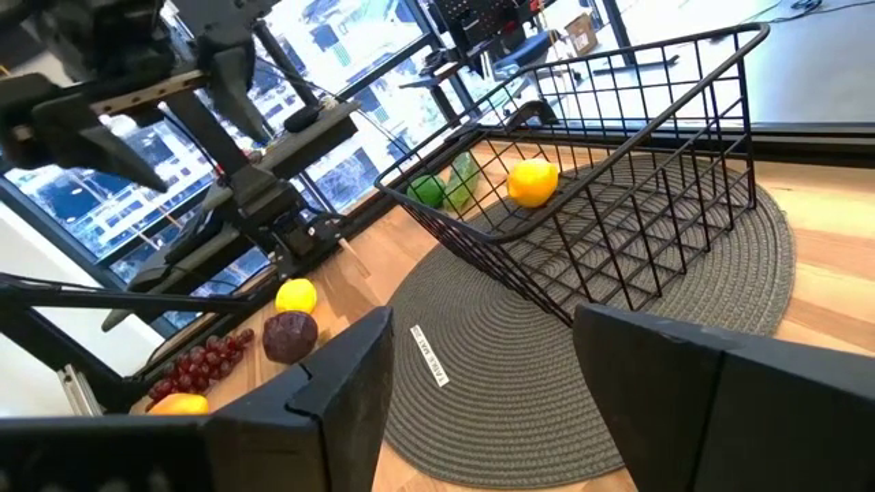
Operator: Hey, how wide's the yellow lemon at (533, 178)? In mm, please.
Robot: 54 mm
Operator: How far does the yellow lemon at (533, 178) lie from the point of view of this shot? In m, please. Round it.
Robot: 0.48 m
